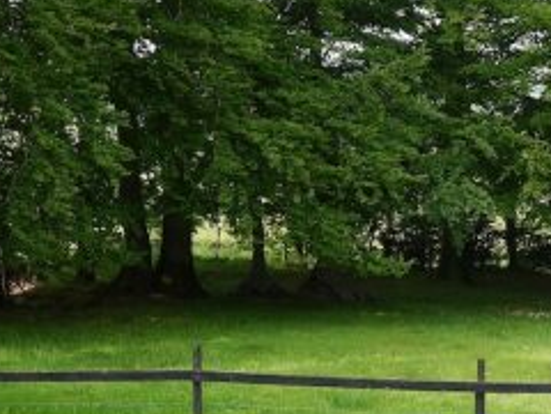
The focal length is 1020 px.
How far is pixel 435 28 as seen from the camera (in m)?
27.9

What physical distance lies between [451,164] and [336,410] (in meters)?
13.7

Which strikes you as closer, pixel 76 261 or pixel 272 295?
pixel 76 261

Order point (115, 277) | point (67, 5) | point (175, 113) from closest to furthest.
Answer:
point (67, 5)
point (175, 113)
point (115, 277)

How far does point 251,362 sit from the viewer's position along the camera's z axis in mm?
16266

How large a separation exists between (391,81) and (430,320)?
5.69 metres

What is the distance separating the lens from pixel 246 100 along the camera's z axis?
22702 millimetres

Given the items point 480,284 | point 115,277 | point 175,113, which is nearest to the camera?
point 175,113

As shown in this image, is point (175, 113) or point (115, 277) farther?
point (115, 277)

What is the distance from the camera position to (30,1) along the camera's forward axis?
61.5ft

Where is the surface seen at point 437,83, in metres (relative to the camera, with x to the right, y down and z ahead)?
(4.32, -3.27, 27.09)

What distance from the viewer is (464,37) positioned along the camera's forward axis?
26964 mm

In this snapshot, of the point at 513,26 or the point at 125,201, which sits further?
the point at 513,26

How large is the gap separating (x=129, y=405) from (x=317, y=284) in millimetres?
15429

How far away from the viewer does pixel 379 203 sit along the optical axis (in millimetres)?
24409

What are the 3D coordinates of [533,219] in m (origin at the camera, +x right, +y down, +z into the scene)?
(7.13, 0.35, 27.80)

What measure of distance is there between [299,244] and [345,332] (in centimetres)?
371

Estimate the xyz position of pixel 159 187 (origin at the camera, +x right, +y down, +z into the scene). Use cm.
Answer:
(-263, -44, 2386)

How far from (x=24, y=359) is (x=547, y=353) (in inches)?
350

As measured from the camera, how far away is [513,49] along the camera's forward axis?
2871 centimetres

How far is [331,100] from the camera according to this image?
23.5 meters

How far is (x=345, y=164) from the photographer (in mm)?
23249

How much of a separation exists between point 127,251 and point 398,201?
6.46 metres
